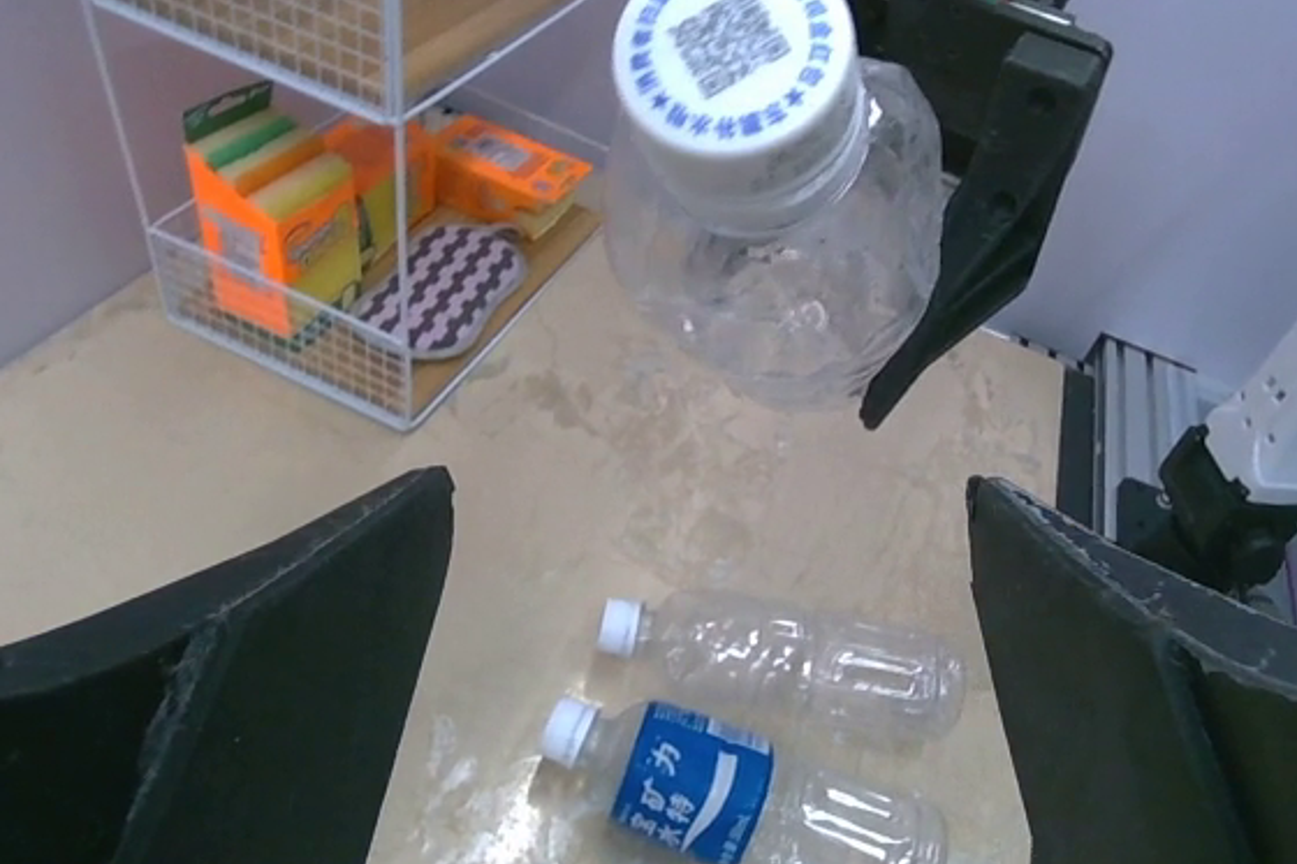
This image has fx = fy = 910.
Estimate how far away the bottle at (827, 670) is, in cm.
52.0
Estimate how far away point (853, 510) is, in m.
0.665
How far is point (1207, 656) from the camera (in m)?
0.077
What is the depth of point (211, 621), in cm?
8.5
